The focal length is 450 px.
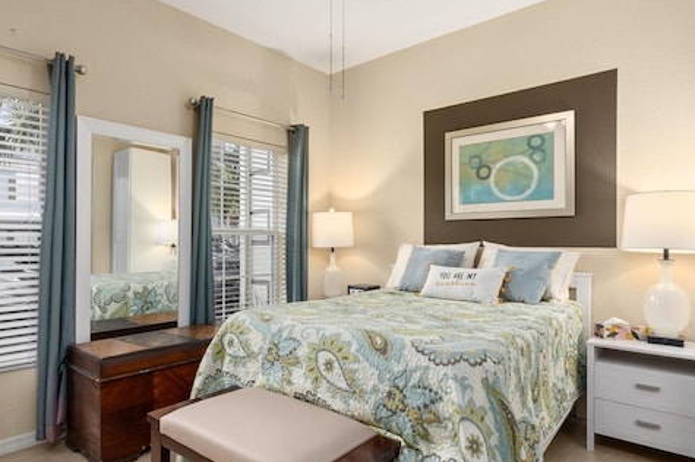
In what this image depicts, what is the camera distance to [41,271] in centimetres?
238

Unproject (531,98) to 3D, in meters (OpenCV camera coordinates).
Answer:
(1.31, -0.95, 3.39)

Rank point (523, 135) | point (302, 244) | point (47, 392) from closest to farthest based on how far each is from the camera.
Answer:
point (47, 392), point (523, 135), point (302, 244)

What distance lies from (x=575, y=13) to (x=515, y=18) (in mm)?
404

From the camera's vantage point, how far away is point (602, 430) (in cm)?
257

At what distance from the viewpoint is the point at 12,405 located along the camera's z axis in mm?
2334

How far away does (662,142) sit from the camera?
2893 mm

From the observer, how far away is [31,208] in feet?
7.95

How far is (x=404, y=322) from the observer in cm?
209

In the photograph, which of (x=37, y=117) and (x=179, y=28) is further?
(x=179, y=28)

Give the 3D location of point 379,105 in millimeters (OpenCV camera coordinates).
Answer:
(279, -1139, 4200)

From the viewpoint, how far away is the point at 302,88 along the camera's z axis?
4.23m

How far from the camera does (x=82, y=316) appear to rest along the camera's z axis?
8.45ft

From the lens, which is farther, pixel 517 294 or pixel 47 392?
pixel 517 294

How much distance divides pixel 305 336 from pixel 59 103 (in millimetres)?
1938

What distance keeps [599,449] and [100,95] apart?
3.61 meters

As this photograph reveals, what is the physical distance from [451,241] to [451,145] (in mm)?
774

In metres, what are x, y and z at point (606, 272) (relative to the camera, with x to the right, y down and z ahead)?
(1.65, 0.27, 3.03)

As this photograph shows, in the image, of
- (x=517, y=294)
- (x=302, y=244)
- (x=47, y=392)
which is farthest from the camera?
(x=302, y=244)

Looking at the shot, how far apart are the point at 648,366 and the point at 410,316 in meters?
1.39

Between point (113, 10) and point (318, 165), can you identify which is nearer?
point (113, 10)

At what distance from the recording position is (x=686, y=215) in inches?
97.5

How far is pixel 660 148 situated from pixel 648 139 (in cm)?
9
